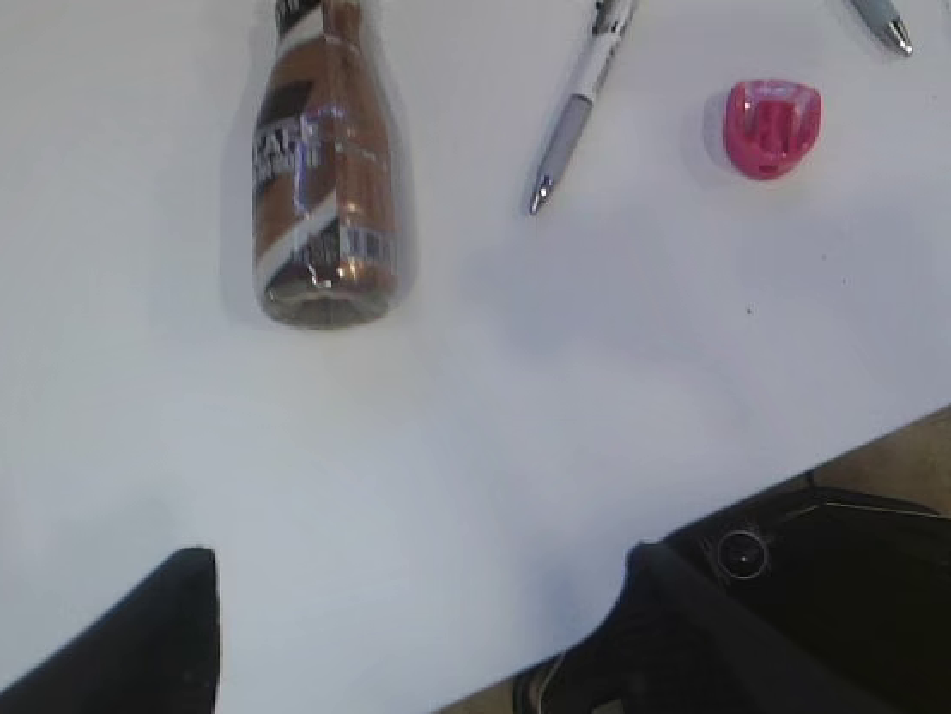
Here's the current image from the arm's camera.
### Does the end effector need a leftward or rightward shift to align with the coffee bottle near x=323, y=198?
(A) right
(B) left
B

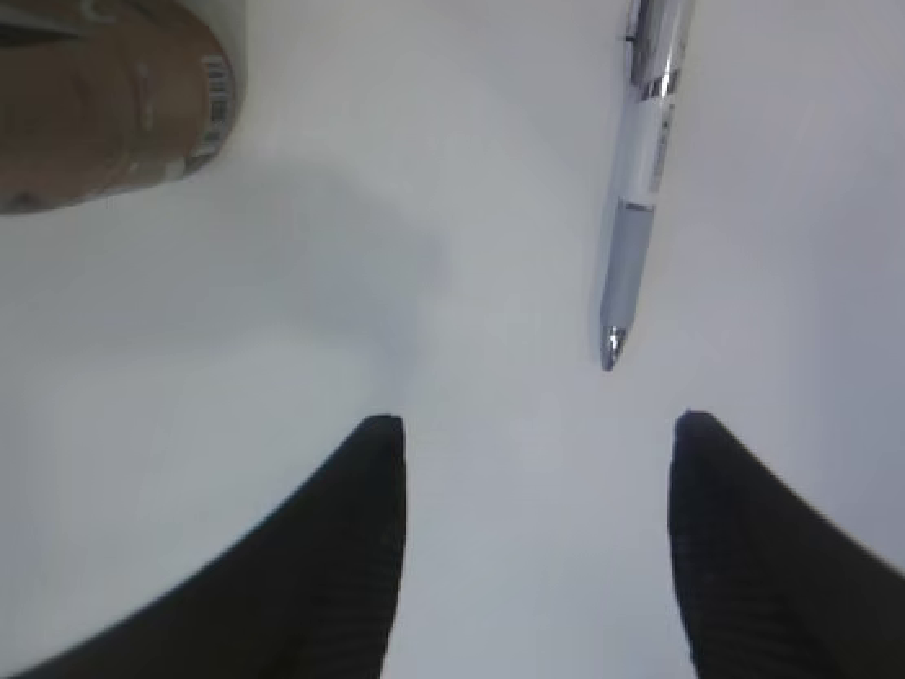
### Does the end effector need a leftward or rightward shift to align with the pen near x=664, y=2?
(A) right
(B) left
A

